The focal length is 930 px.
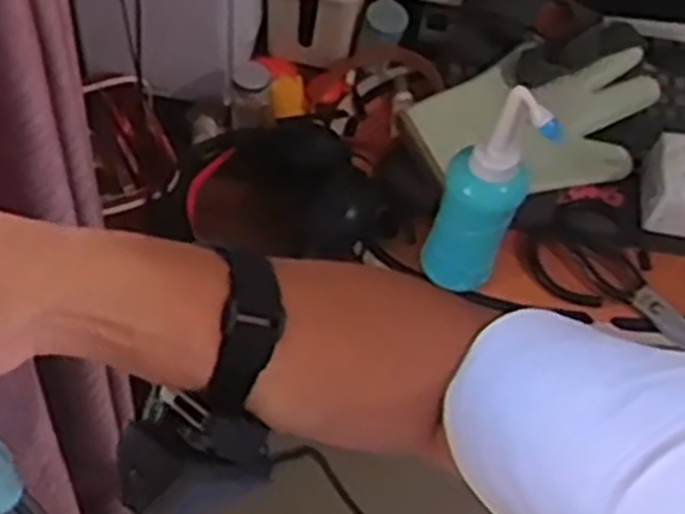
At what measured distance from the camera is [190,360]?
350mm

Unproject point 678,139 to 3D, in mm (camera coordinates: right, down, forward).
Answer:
(335, -120, 1011)

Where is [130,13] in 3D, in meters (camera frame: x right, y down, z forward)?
(-0.207, -0.238, 0.889)

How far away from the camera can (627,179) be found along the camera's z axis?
3.572 ft

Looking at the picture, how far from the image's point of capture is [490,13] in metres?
1.12

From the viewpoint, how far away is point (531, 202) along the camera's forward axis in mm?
1066

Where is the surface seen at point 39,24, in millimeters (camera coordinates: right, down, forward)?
(-211, -163, 626)

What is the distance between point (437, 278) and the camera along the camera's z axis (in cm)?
98.9

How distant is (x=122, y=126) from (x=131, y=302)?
72.1cm

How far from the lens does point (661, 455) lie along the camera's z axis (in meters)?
0.32

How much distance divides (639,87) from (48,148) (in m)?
0.69

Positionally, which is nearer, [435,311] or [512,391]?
[512,391]

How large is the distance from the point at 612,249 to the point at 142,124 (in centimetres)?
53.0

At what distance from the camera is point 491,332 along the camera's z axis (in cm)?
40.7

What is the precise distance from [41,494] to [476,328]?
0.70 metres

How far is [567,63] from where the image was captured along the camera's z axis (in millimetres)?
1083

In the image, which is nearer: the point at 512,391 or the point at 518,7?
the point at 512,391

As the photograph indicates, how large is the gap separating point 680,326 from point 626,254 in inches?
3.55

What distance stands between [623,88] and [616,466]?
0.82m

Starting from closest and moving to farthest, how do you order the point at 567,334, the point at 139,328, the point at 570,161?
the point at 139,328, the point at 567,334, the point at 570,161

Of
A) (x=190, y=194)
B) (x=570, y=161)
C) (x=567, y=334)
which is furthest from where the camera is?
(x=570, y=161)

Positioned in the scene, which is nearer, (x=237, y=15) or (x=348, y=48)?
(x=237, y=15)

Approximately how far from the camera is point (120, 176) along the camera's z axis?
38.63 inches
